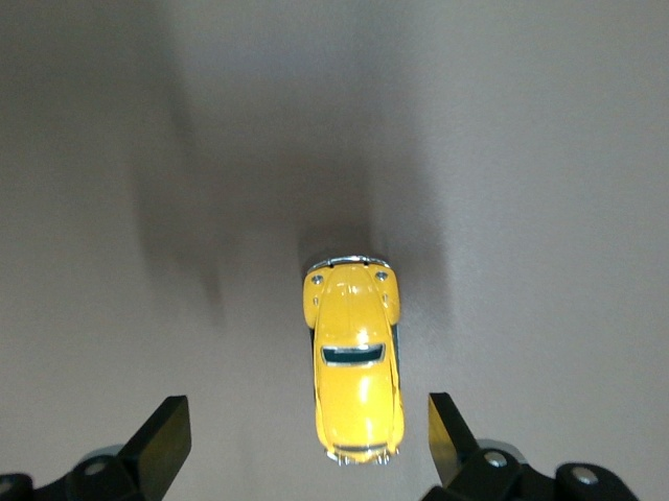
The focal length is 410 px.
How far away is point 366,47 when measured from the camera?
18.0 cm

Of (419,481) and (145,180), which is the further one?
(419,481)

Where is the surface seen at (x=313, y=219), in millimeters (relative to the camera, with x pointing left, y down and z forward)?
(12, -16, 195)

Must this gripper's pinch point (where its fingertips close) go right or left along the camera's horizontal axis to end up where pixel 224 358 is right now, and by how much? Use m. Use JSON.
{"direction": "left", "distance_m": 0.048}

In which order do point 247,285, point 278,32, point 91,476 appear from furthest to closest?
point 247,285
point 278,32
point 91,476

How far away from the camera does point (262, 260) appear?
199mm

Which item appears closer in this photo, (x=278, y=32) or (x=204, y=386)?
(x=278, y=32)

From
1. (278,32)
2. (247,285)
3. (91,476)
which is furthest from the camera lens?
(247,285)

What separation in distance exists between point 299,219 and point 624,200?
0.152 meters

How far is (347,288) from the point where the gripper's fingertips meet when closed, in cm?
4.7

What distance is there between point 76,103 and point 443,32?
0.173 metres

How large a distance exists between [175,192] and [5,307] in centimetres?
11.3

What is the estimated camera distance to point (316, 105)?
18.5 centimetres

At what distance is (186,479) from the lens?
0.223 m

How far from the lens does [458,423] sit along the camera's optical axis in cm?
12.4

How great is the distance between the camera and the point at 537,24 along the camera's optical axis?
174 millimetres

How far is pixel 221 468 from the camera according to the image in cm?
22.1

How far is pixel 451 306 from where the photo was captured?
0.652 ft

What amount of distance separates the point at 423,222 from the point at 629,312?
0.360 ft

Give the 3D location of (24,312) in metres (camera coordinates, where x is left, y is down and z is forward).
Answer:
(0.164, 0.032, 0.210)

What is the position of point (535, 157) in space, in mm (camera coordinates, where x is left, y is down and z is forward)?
(-91, -44, 184)

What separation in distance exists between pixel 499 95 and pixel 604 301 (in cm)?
11.1

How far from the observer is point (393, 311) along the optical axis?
0.576 ft

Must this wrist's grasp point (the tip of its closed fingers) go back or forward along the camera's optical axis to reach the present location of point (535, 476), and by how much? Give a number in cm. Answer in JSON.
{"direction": "back", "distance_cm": 6.1}

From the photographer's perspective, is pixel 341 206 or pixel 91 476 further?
pixel 341 206

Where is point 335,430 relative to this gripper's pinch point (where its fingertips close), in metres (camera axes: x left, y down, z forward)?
(-0.010, 0.020, 0.015)
